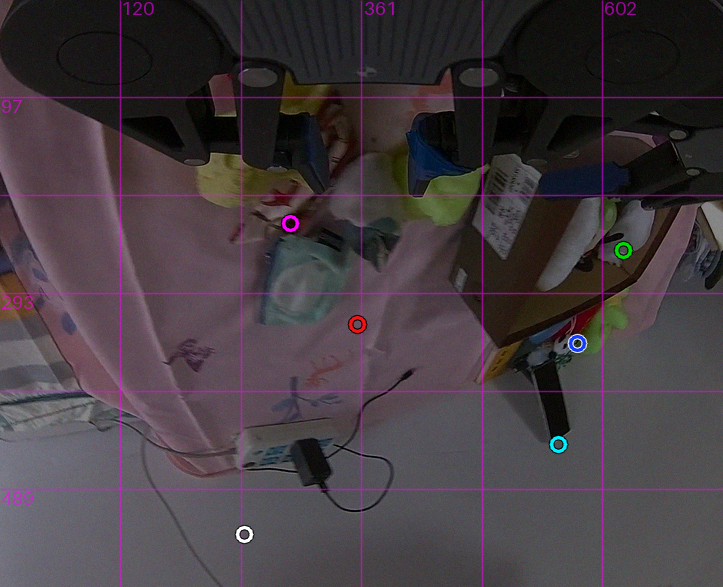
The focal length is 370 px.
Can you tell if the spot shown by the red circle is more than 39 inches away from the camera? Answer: No.
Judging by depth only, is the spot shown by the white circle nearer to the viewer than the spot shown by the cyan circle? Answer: Yes.
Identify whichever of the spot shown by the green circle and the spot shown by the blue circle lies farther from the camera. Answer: The spot shown by the blue circle.
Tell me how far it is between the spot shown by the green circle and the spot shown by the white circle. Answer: 29.7 inches.
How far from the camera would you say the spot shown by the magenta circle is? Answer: 11.7 inches.
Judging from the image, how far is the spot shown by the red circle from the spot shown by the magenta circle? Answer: 6.9 inches.
